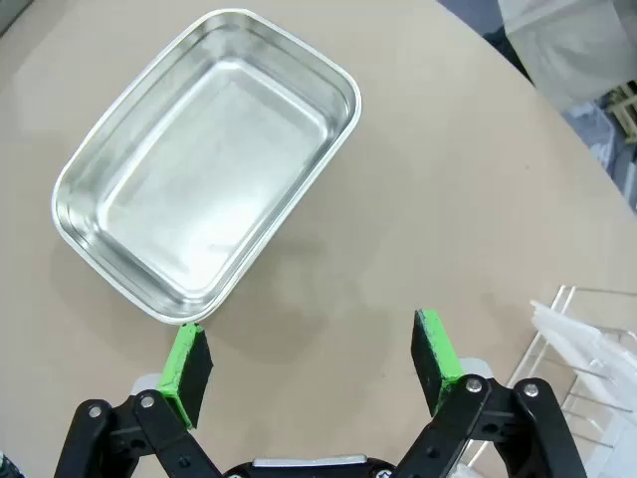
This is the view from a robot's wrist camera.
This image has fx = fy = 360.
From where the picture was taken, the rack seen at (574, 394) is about 28.2 cm away.
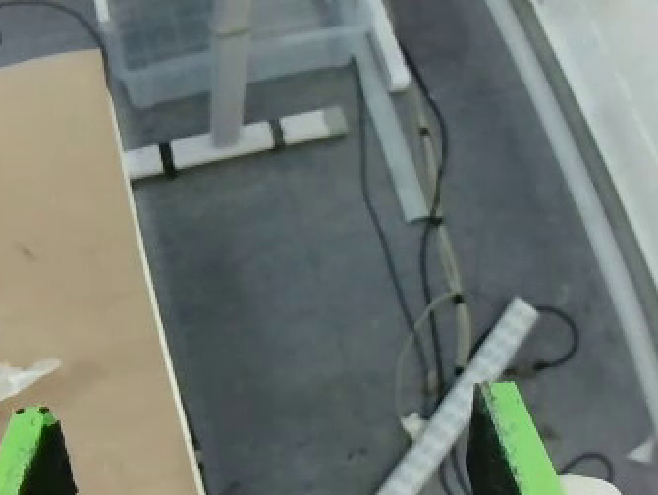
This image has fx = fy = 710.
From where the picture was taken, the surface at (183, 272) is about 135.4 cm away.
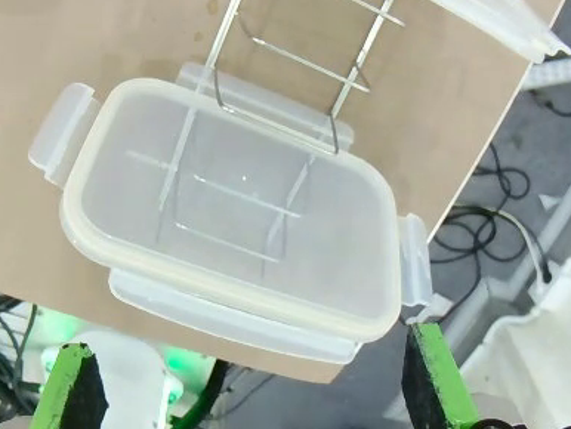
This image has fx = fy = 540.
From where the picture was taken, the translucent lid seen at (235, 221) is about 27.2 cm away.
